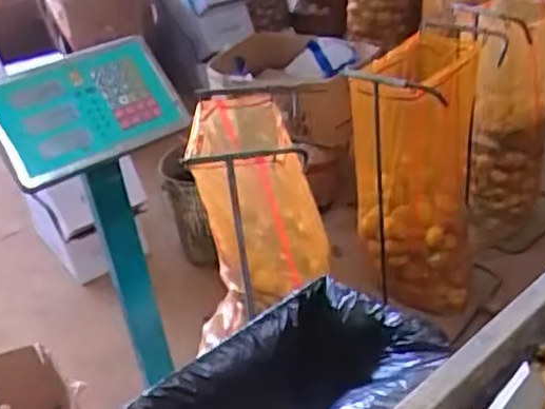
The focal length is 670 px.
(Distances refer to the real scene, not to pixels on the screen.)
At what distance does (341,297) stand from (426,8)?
5.900ft

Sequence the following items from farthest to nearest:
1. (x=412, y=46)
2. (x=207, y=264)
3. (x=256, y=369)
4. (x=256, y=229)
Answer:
(x=207, y=264), (x=412, y=46), (x=256, y=229), (x=256, y=369)

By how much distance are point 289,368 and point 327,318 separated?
87 millimetres

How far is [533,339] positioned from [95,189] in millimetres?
585

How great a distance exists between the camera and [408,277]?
5.723 feet

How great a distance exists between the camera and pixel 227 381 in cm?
90.3

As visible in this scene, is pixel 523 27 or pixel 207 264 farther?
pixel 207 264

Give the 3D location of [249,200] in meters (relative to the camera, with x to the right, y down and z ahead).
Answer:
(-0.046, -0.007, 1.349)

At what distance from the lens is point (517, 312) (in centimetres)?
64.4

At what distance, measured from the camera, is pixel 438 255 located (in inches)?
66.37

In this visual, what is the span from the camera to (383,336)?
89.1 cm

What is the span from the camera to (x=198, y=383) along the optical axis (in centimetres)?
88.6

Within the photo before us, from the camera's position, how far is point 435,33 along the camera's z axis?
1630mm

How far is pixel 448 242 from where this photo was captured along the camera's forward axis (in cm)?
174.5

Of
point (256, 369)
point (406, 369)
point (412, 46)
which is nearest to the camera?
point (406, 369)

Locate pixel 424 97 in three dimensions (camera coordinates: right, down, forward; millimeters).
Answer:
(317, -224, 1399)

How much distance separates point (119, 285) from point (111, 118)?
0.34m

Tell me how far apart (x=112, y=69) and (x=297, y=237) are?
59.1 centimetres

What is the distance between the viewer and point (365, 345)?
35.89 inches

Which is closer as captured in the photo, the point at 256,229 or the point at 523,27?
the point at 256,229

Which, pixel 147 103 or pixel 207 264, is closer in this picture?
pixel 147 103

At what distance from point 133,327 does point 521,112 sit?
121.2cm

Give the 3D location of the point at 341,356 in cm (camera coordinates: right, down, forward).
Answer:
(9.4, 21.0, 92.4)
